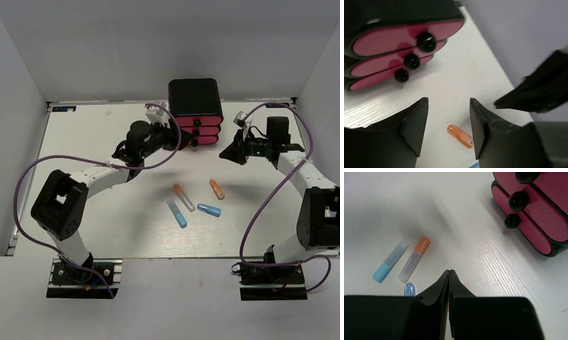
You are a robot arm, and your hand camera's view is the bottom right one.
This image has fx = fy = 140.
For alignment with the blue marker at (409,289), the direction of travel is left.
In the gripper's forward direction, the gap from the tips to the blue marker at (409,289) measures 5.8 centimeters.
